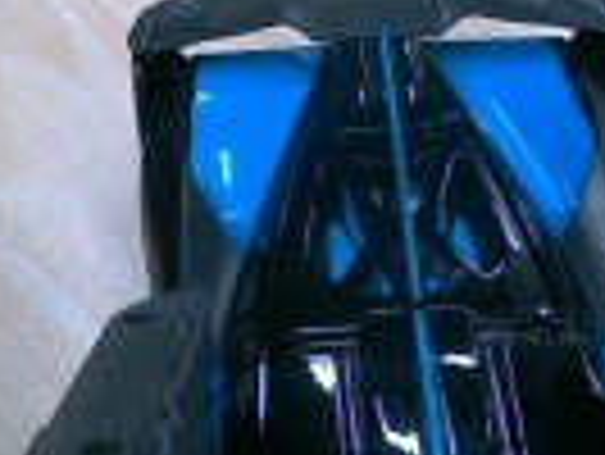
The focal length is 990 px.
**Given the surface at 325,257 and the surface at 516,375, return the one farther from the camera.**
the surface at 325,257

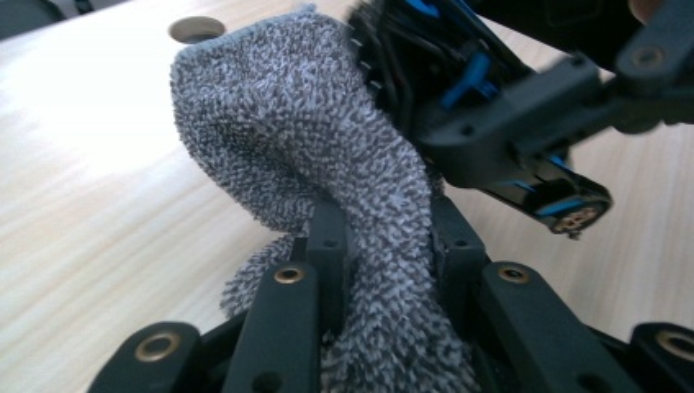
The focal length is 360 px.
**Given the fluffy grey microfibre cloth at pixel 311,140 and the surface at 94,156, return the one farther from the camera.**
the surface at 94,156

